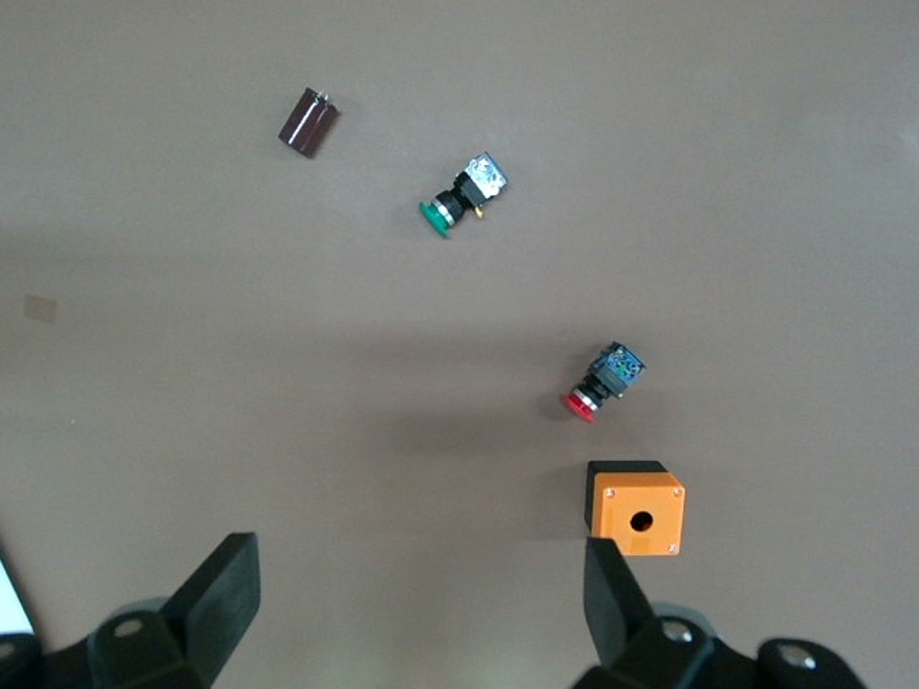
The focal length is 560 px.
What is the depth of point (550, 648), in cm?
62.0
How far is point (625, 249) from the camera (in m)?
0.53
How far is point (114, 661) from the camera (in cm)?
9.7
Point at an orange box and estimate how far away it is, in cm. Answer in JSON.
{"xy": [636, 501], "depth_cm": 52.1}
